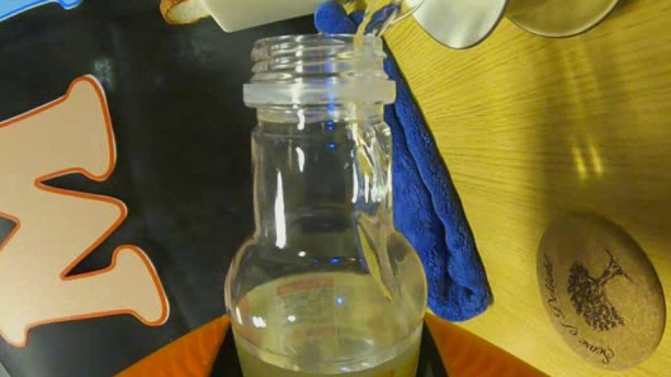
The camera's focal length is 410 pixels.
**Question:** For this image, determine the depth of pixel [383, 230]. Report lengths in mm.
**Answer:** About 109 mm.

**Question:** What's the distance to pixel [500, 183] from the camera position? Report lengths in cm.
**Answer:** About 26.4 cm.

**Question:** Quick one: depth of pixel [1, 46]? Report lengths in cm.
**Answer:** About 43.2 cm.

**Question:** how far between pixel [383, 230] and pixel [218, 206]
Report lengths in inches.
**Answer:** About 17.2 in.

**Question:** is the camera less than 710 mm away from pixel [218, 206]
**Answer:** Yes.

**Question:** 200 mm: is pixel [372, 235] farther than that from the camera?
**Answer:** No.

